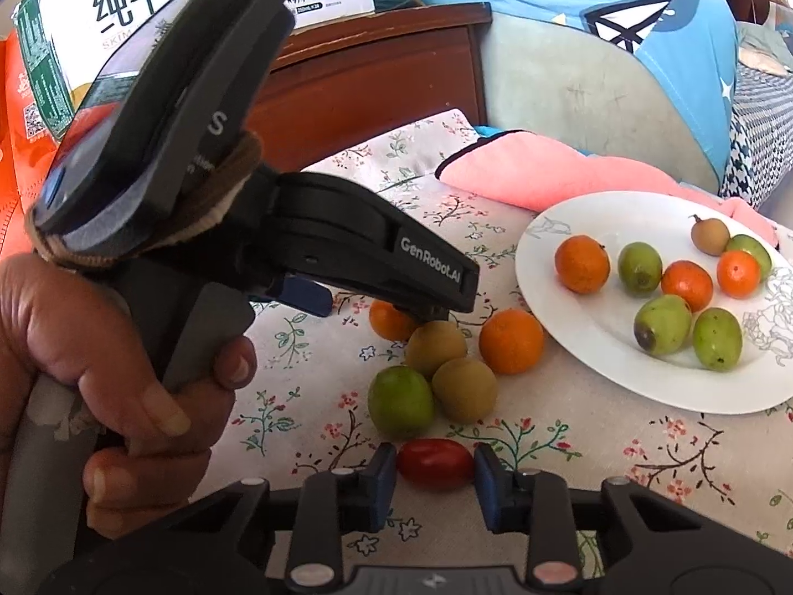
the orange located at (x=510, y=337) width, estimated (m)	0.031
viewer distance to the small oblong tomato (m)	0.136
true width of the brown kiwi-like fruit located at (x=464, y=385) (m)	0.027
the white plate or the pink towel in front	white plate
